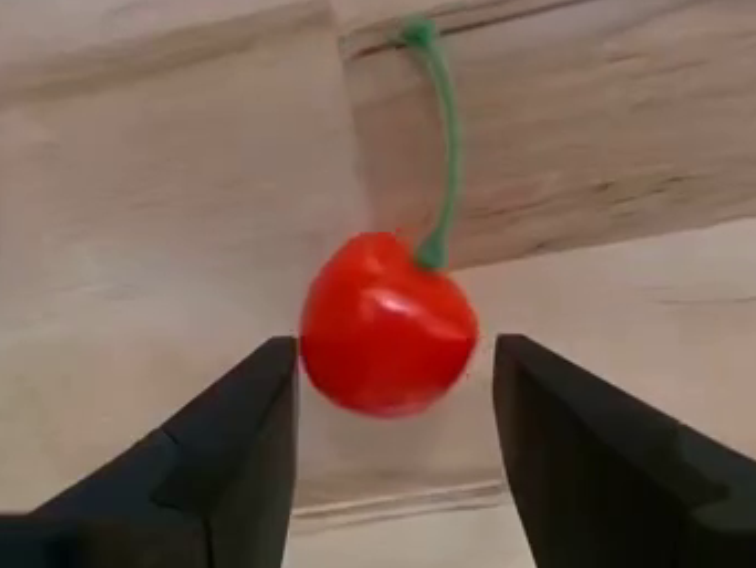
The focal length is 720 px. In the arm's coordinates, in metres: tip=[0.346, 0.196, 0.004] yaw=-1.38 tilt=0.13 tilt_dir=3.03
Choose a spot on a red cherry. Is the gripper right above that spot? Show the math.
Red cherry: pixel (392, 319)
Going straight down, the gripper lands at: (408, 363)
Error right in the image: about -0.003 m
Error up in the image: about 0.012 m
Image right, in the arm's axes = (cos(yaw), sin(yaw)) = (cos(-1.38), sin(-1.38)) = (0.190, -0.982)
Image up, in the arm's axes = (-sin(yaw), cos(yaw)) = (0.982, 0.190)
Move = error right * image right + error up * image up = -0.003 * (0.190, -0.982) + 0.012 * (0.982, 0.190) = (0.011, 0.005) m
Target = tip + move = (0.346, 0.196) + (0.011, 0.005) = (0.357, 0.201) m
Length of the move = sqrt(0.011^2 + 0.005^2) = 0.012 m
Lined up (within 0.02 m)? 0.012 < 0.02, so yes
